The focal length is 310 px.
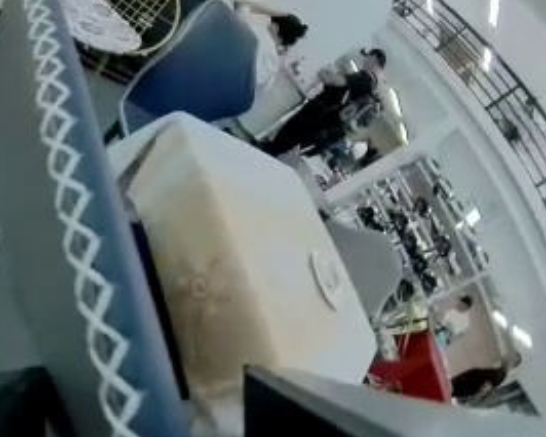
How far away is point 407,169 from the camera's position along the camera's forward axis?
5.25 meters

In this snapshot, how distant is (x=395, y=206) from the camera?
523.6cm

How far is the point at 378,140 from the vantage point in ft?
17.52

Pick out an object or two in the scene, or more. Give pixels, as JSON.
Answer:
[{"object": "blue chair", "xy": [60, 156]}]

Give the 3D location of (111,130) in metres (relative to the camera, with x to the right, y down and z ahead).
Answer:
(-0.457, -0.270, 0.807)

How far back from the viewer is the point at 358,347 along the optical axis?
0.77m

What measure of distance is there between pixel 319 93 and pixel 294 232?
116.19 inches

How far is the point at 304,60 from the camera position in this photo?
11.219 ft

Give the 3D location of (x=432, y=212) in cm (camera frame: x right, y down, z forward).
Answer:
(248.7, -9.4, 501.5)

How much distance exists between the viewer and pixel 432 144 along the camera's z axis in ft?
15.83

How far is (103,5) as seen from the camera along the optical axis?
0.92 m

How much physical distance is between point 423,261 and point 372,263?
3.94m

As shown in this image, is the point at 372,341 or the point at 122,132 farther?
the point at 372,341

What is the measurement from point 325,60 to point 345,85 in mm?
773

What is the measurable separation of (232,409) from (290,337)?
0.14m

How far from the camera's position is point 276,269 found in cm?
55.5

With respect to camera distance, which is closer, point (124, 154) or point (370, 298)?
point (124, 154)

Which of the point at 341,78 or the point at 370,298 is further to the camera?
the point at 341,78
